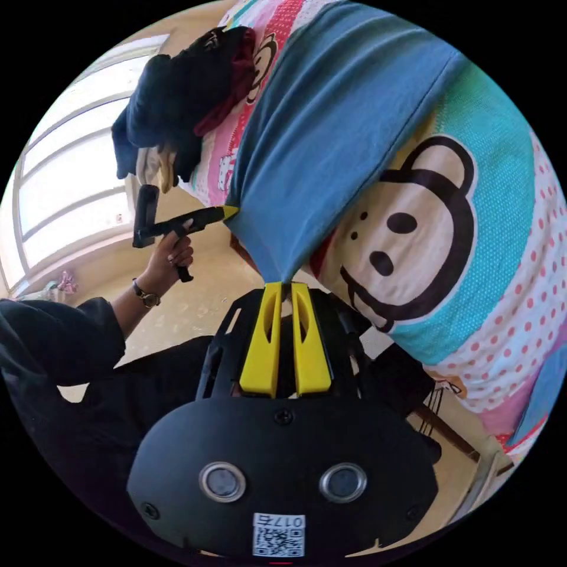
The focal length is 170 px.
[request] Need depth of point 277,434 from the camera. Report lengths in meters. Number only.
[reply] 0.040
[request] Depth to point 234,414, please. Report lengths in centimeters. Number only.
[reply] 4.4
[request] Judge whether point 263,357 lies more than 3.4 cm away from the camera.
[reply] Yep.
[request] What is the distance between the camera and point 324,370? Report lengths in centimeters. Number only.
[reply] 6.5
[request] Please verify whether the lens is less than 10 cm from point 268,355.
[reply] Yep.
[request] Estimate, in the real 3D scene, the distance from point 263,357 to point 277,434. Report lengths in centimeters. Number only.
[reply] 3.4
